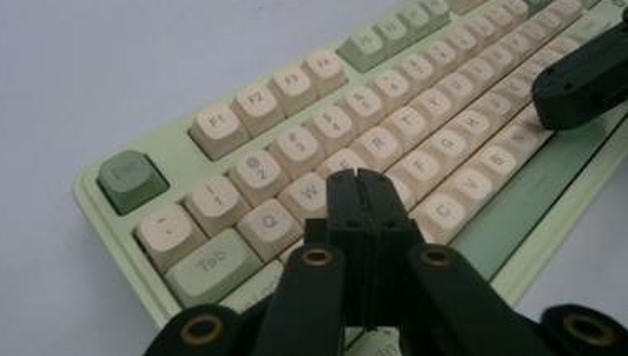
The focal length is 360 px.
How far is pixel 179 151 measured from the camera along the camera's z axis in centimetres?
14.4

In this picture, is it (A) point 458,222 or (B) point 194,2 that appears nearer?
(A) point 458,222

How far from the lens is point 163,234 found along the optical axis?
0.388 ft

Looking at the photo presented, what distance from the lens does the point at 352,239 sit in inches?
2.99

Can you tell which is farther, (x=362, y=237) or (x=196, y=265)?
(x=196, y=265)

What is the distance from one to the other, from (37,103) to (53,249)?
93mm

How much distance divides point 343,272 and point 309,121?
0.312ft

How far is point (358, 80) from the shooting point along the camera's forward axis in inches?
6.90

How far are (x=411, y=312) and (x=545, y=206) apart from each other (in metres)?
0.104

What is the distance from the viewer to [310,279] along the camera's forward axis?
0.064 meters

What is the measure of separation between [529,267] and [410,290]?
3.47 inches

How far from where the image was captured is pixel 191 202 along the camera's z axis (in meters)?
0.126

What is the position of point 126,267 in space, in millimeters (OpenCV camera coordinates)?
(-62, 30, 119)

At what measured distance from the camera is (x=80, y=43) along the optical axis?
22.5 cm

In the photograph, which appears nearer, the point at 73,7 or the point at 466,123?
the point at 466,123

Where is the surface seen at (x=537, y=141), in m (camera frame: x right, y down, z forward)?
(0.100, -0.016, 0.158)

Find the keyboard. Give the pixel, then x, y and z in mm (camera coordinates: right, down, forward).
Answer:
(216,129), at (-38, -19, 141)

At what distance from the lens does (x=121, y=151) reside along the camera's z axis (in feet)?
0.470
